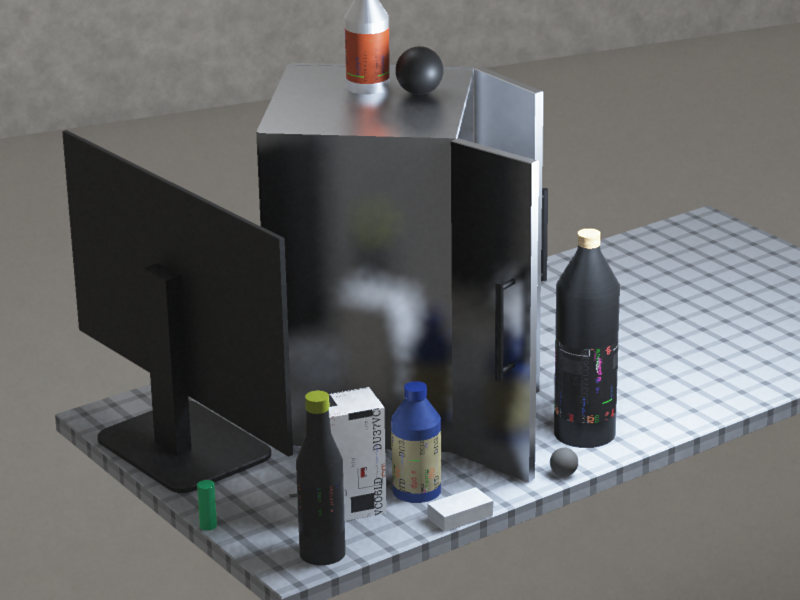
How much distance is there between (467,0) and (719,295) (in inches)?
125.23

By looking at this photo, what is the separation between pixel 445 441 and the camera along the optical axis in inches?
126.59

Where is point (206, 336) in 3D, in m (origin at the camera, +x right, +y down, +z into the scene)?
(-0.261, 0.049, 3.099)

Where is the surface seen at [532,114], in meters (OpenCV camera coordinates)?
(0.184, -0.258, 3.186)

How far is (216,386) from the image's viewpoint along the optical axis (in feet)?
10.227

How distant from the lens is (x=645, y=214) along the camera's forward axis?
581.7cm

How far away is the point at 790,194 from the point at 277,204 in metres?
3.068

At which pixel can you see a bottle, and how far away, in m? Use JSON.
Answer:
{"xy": [320, 487], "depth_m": 2.908}

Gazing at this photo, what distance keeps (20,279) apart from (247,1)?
4.348ft

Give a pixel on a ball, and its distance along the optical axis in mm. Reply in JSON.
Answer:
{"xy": [564, 462], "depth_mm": 3132}

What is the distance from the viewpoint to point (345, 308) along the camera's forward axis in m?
3.144

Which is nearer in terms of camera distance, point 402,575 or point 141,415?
point 141,415

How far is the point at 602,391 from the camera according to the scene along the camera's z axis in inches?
125.72

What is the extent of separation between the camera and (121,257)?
321.7cm

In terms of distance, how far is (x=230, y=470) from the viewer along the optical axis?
3.167 meters

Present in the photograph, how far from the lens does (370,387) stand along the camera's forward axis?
10.473ft

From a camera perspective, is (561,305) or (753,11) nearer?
(561,305)

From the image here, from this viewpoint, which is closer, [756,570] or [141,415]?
[141,415]

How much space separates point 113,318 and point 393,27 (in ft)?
11.470
